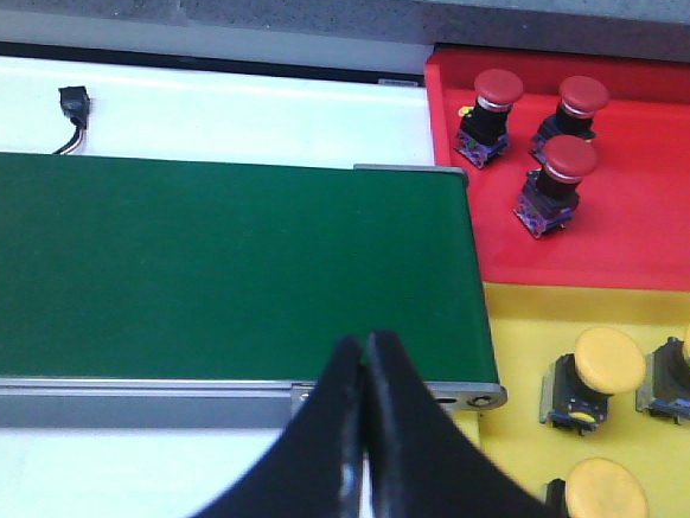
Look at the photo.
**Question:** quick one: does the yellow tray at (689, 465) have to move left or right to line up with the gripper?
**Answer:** Left.

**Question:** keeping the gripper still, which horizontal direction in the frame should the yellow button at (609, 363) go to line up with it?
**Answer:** Left.

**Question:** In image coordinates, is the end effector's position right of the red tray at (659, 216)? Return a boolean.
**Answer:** False

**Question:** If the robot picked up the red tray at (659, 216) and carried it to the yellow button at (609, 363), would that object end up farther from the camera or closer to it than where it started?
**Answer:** Closer.

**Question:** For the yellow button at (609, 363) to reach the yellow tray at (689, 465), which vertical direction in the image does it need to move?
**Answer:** Down.

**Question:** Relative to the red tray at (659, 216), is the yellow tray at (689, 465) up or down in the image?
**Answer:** Down.

